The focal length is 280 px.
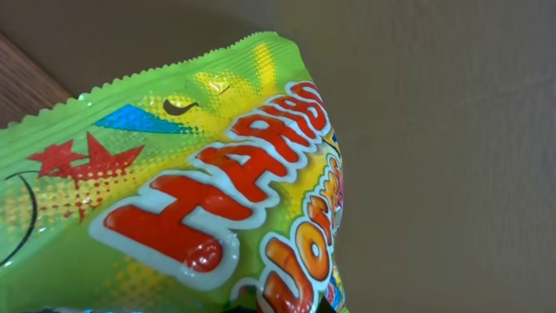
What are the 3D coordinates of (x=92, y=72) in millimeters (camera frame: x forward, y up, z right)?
(189, 56, -123)

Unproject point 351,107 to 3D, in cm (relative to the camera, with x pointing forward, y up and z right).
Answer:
(17.6, 3.0, 4.7)

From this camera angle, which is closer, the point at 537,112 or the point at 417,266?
the point at 537,112

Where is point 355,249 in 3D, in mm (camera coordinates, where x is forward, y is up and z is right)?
(284, -94, 81)

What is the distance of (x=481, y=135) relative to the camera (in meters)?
0.174

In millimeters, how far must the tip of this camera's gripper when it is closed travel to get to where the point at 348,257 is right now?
229

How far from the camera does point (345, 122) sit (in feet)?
0.602

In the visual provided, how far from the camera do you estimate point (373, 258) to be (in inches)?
11.40

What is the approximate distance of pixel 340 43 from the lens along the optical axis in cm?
15.1

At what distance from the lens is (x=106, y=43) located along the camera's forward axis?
17.3cm

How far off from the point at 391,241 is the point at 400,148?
0.380 feet

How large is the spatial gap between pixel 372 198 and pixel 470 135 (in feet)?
0.275

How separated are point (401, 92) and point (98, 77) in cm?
19.7

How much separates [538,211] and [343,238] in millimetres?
151

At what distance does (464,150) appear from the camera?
0.184 metres

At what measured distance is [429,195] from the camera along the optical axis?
0.216 m

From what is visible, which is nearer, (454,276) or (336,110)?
(336,110)

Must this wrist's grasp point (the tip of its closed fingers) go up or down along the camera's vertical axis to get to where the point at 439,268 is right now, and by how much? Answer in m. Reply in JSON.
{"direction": "down", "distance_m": 0.079}

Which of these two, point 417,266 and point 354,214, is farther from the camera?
point 417,266

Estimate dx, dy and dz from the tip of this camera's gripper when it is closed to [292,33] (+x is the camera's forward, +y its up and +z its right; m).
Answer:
(0.056, 0.100, 0.009)

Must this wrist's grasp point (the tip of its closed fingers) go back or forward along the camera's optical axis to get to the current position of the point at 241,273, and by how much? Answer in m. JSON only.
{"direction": "back", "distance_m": 0.038}

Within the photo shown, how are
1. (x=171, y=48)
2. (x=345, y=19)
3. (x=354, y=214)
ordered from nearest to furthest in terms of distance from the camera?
(x=345, y=19) < (x=171, y=48) < (x=354, y=214)

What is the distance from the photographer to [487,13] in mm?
131

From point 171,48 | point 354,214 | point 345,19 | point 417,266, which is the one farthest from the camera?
point 417,266

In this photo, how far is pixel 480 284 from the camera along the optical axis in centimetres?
29.2

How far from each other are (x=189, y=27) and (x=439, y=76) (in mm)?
142

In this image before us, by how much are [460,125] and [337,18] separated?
10.2 centimetres
